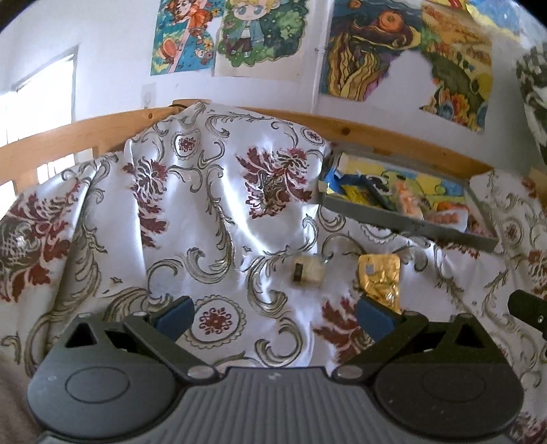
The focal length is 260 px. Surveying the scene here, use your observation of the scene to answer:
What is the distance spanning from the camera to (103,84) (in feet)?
2.189

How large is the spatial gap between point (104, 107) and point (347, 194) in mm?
933

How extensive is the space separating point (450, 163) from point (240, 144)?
549mm

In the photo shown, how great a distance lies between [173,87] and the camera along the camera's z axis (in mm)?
653

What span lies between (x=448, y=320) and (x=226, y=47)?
82.0cm

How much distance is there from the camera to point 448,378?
4.7cm

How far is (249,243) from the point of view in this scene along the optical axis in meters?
0.331

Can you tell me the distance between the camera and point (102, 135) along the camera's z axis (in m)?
0.362

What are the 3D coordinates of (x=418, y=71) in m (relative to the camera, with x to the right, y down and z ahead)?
(0.394, -0.457, 0.504)

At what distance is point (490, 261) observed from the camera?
31.6 centimetres

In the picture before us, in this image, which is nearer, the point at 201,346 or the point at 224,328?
the point at 201,346

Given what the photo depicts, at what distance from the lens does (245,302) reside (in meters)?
0.292

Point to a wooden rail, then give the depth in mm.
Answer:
(392, 141), 565 mm

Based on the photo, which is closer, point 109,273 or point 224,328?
point 109,273

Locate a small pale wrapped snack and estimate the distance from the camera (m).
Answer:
[307,273], 0.317 m

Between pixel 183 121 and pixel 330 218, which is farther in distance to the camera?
pixel 183 121

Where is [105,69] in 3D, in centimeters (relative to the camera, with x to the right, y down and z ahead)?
(-64.6, -63.8, 63.7)

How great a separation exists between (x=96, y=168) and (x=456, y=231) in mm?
550

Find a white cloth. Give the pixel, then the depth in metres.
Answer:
(219, 212), 0.336 metres

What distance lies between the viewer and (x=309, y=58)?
0.555 meters
